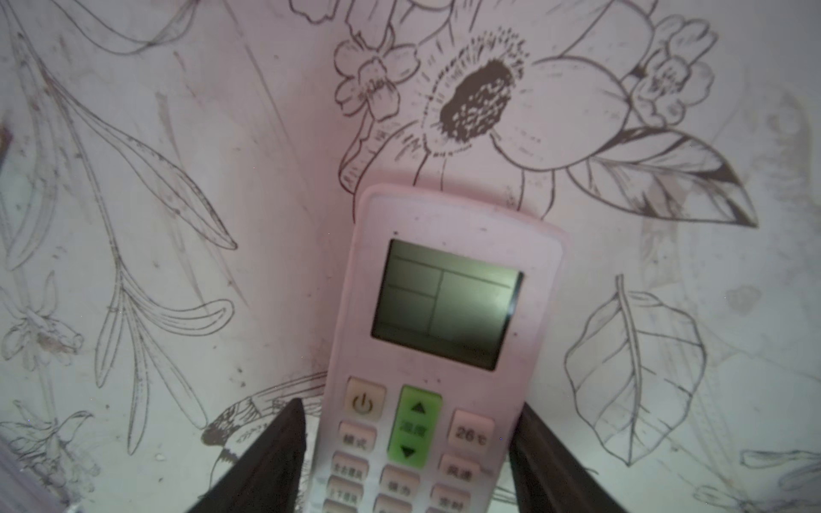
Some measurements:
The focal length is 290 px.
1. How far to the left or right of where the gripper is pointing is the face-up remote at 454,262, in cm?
right: 1.4 centimeters
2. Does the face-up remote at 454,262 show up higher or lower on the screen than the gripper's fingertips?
higher
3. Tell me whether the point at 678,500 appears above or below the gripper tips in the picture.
below
